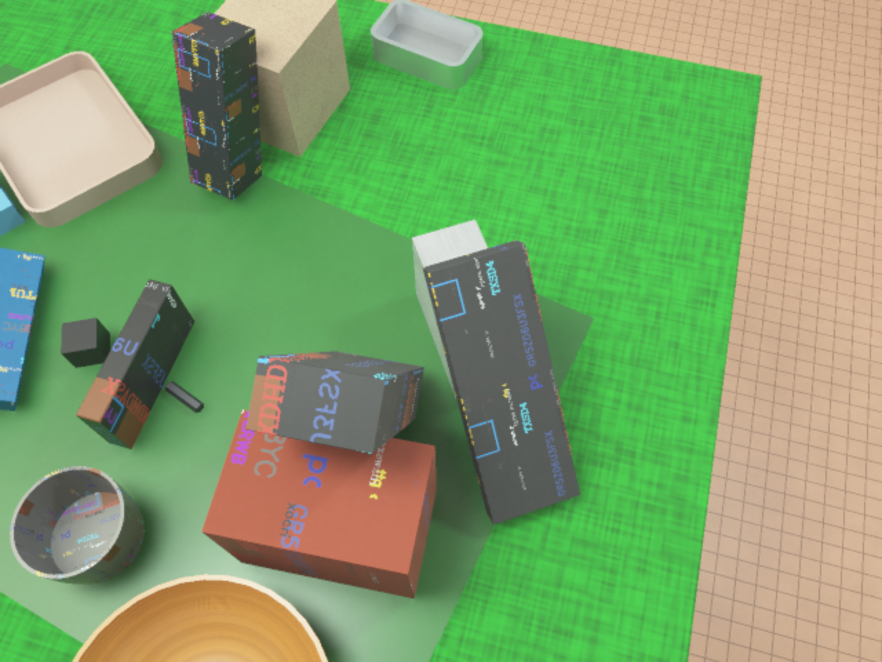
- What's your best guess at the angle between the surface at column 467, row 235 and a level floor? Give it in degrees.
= 0
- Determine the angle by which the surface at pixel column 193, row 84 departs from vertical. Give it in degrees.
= 18
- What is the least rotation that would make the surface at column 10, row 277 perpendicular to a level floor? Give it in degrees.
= 63
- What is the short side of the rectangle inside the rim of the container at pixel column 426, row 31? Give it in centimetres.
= 4.9
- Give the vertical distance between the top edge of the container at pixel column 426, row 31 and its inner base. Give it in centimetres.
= 2.5
